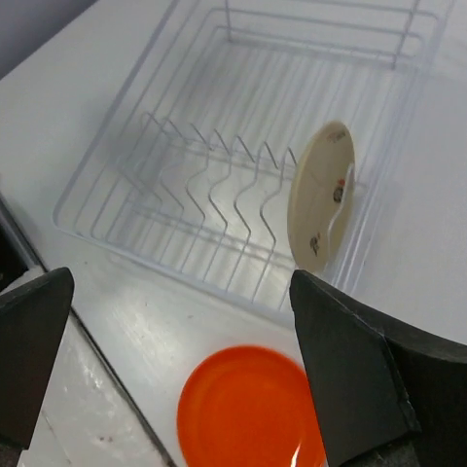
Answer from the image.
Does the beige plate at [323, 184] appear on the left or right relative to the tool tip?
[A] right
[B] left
A
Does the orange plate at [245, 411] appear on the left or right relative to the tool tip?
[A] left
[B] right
B
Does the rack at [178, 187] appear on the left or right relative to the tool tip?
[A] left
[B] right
A
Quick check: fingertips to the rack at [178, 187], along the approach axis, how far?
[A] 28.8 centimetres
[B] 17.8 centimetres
A
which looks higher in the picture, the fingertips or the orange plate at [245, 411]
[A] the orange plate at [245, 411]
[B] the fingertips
B
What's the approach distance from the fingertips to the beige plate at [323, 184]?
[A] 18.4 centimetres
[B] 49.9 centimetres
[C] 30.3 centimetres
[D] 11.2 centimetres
A
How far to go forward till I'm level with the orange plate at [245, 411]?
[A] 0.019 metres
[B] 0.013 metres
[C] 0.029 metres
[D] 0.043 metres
C
